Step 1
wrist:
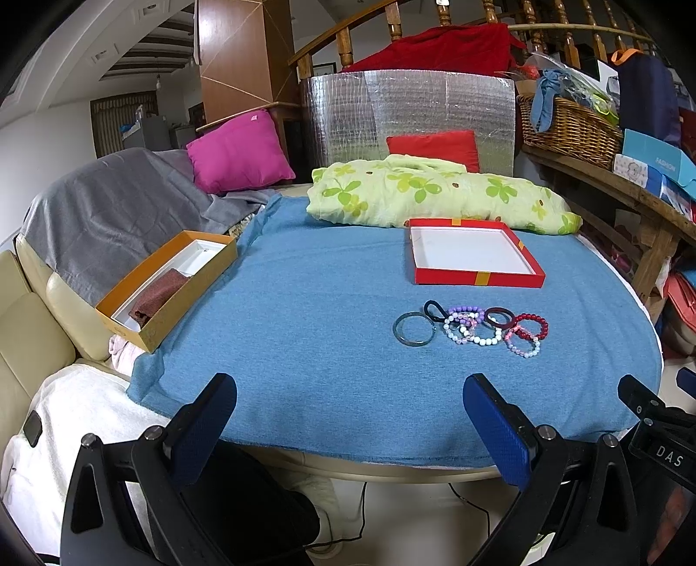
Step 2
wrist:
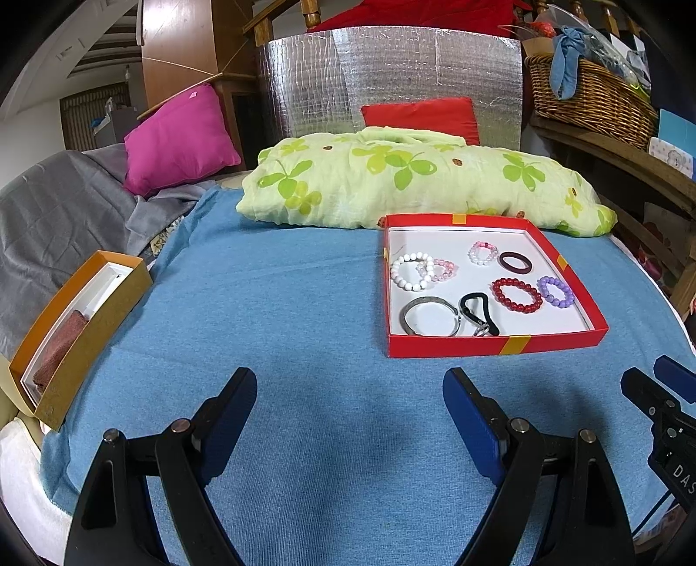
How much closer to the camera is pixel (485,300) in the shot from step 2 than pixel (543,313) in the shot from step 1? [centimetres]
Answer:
10.5 cm.
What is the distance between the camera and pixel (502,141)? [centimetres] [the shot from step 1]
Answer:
Around 93.8 cm.
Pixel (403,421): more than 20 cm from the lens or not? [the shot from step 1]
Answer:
Yes.
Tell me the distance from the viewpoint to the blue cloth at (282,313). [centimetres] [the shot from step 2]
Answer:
Around 31.5 cm.
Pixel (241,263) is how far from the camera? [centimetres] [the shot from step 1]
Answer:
Around 62.9 cm.
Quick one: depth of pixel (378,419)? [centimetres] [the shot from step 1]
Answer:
Around 30.7 cm.
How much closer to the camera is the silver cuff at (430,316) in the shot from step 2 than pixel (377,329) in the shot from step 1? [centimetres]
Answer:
12.1 cm.
